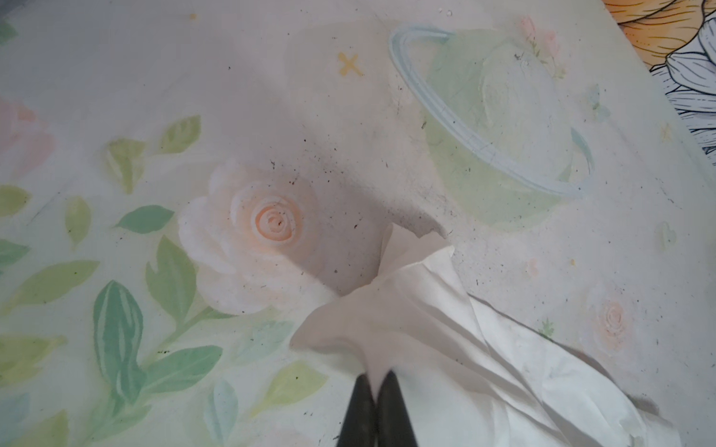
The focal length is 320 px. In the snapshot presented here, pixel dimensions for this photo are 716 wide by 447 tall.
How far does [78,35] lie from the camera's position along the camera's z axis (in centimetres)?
19.8

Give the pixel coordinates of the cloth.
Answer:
(475,381)

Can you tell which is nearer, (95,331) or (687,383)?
(95,331)

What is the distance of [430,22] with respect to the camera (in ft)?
0.948

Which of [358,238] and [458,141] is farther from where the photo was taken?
[458,141]

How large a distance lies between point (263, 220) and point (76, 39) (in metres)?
0.146

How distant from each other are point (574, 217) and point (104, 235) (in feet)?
1.350

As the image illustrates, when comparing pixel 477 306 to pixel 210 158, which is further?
pixel 477 306

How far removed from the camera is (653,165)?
399mm

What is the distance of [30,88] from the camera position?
18.9cm

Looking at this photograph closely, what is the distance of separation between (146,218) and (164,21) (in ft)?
0.399

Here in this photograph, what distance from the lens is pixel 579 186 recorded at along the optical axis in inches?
13.53

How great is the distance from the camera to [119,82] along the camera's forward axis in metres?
0.203

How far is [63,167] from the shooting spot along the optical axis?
192 mm

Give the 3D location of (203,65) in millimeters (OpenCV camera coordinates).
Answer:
(-104, -100, 220)

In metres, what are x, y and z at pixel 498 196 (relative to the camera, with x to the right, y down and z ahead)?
(0.137, -0.025, 0.301)

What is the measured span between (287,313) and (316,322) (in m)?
0.021

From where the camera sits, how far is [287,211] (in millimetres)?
231
